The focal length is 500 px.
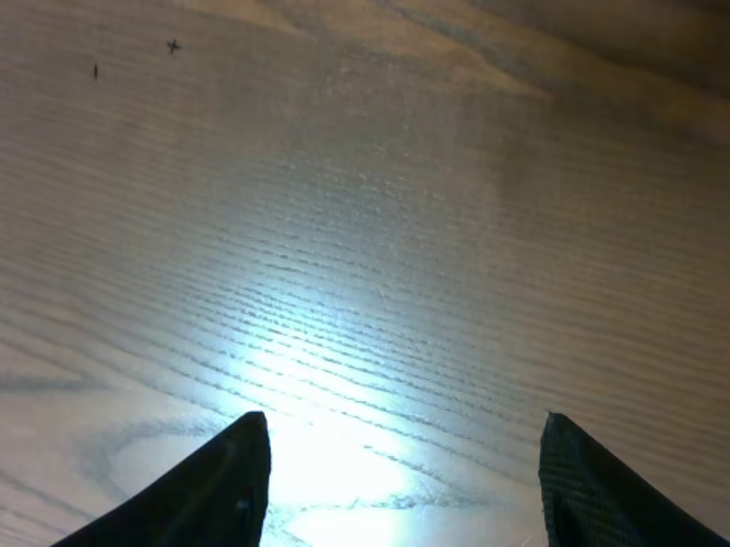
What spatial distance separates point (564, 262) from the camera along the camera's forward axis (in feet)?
0.669

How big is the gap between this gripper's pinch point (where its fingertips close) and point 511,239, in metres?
0.134

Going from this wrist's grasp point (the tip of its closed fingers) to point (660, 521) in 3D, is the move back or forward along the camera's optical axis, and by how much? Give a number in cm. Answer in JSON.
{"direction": "back", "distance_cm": 3.6}

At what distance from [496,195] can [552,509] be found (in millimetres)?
138

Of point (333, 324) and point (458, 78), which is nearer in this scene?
point (458, 78)

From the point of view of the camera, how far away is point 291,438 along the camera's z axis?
240mm

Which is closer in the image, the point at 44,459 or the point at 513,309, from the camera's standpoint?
the point at 513,309

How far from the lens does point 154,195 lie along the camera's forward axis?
9.08 inches

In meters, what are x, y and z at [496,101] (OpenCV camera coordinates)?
(0.054, -0.071, 0.198)

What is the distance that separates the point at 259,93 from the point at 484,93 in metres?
0.095

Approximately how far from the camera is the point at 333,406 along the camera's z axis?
0.764 feet

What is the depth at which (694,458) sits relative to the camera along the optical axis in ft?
0.682

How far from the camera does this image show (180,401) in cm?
24.6

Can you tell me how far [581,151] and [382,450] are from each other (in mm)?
161

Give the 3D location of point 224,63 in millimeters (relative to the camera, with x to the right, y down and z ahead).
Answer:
(-60, -90, 215)

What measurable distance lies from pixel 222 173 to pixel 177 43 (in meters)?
0.058

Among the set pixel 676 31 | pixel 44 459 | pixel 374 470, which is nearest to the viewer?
pixel 676 31

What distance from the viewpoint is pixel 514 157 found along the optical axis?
0.658ft

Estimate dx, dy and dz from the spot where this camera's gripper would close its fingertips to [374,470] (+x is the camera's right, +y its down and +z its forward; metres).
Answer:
(-0.003, 0.059, 0.140)

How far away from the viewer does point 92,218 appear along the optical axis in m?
0.238

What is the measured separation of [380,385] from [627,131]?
5.97 inches

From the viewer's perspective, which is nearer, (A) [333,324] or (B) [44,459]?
(A) [333,324]

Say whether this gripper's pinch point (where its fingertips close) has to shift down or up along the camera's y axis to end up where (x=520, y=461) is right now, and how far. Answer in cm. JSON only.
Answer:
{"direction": "down", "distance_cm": 5.2}

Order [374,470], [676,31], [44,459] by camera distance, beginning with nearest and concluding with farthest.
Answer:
1. [676,31]
2. [374,470]
3. [44,459]

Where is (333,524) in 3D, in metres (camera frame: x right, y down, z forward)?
(-0.015, 0.124, 0.244)

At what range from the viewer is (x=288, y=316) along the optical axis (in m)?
0.229

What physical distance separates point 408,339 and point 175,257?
0.371 feet
